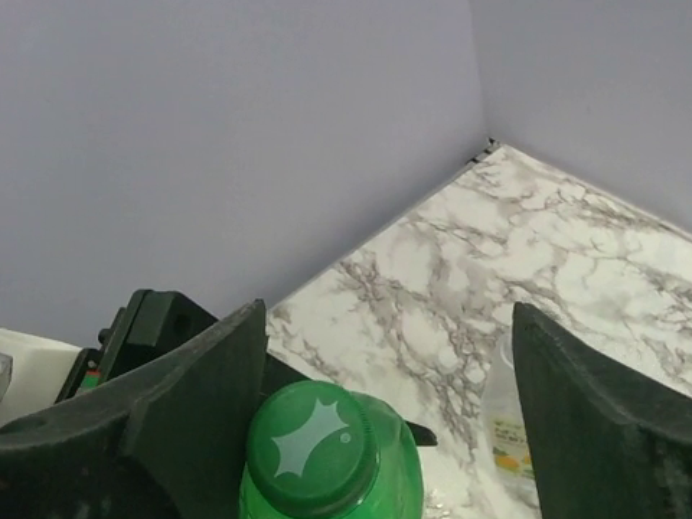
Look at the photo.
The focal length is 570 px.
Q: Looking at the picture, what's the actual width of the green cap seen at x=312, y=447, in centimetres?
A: The estimated width of the green cap seen at x=312, y=447 is 2.8 centimetres.
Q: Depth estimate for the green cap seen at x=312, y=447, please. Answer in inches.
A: The distance from the camera to the green cap seen at x=312, y=447 is 5.0 inches.
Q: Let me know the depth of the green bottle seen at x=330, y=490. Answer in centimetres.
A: The green bottle seen at x=330, y=490 has a depth from the camera of 12.3 centimetres.
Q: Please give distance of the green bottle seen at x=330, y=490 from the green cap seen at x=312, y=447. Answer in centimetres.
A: Straight-line distance, the green bottle seen at x=330, y=490 to the green cap seen at x=312, y=447: 1.0 centimetres.
